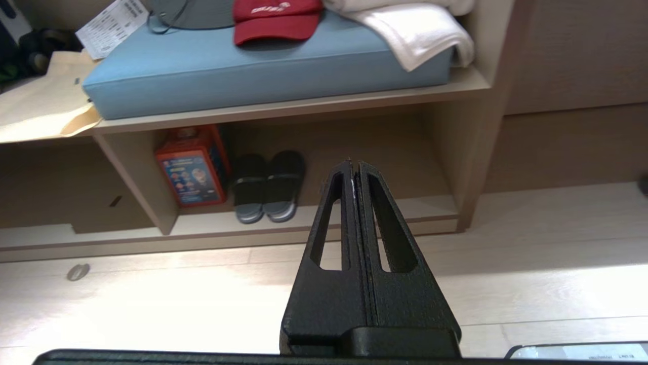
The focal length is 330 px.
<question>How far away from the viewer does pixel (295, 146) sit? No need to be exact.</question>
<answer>44 inches.</answer>
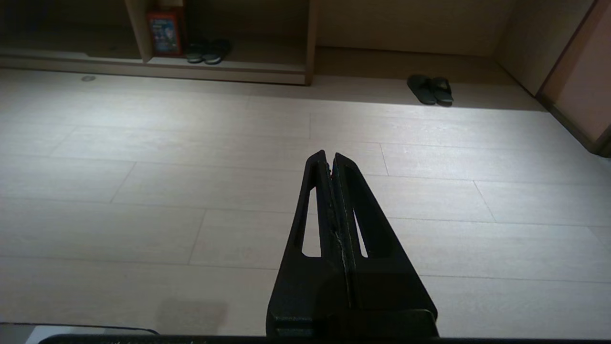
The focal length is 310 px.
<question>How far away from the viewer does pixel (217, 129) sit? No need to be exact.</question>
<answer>49 inches.</answer>
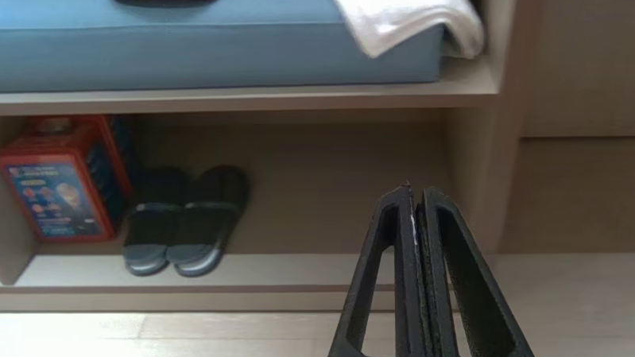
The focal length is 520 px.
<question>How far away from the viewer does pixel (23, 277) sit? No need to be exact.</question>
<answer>37 inches.</answer>
